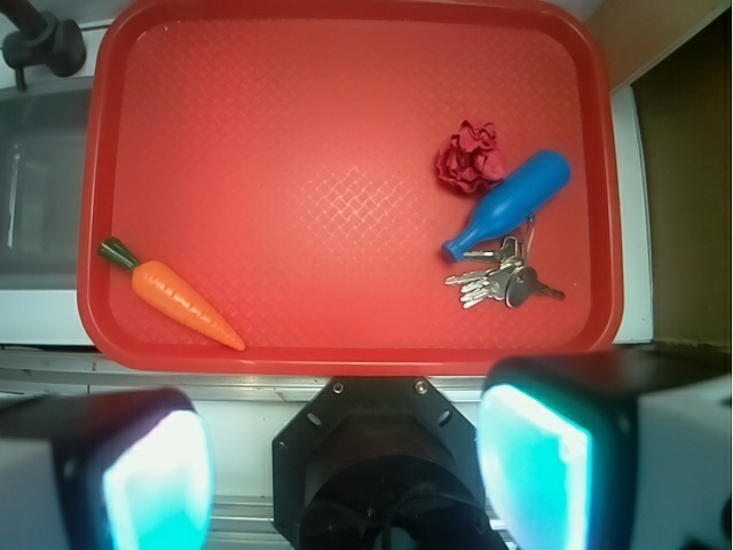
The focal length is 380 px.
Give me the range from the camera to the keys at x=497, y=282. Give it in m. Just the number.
0.291

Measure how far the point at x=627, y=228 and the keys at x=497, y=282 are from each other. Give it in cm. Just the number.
12.7

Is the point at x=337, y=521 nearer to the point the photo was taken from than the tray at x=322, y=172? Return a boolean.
true

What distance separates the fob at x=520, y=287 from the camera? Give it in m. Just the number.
0.291

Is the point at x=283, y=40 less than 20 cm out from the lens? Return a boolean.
false

